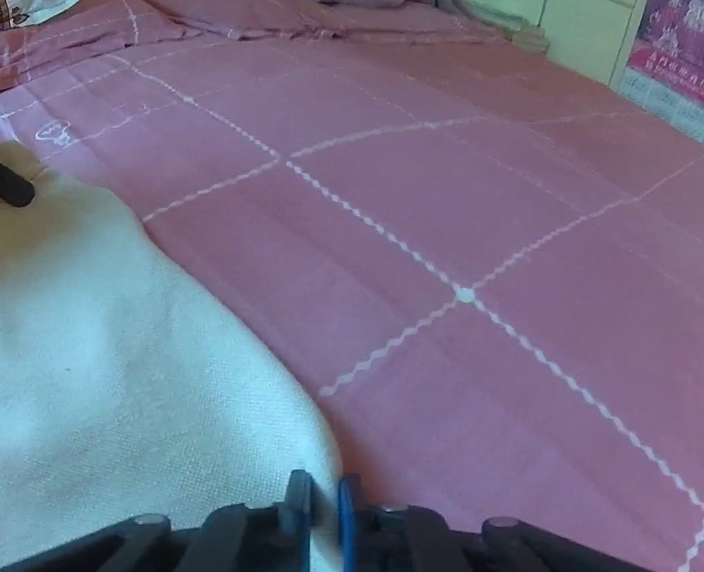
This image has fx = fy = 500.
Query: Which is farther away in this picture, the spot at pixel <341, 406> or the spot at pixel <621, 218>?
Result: Of the two, the spot at pixel <341, 406> and the spot at pixel <621, 218>, the farther is the spot at pixel <621, 218>.
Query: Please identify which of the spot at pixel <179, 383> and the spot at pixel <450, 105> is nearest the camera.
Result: Comparing how far the spot at pixel <179, 383> and the spot at pixel <450, 105> are from the camera, the nearer is the spot at pixel <179, 383>.
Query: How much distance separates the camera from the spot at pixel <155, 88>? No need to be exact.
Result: The spot at pixel <155, 88> sits 46 centimetres from the camera.
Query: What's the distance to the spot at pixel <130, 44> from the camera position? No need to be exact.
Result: Looking through the camera, the spot at pixel <130, 44> is about 57 centimetres away.
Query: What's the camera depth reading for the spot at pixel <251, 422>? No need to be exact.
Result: The range from the camera to the spot at pixel <251, 422> is 16 centimetres.
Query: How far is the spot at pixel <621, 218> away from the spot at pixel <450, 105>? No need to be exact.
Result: The distance of the spot at pixel <621, 218> from the spot at pixel <450, 105> is about 22 centimetres.
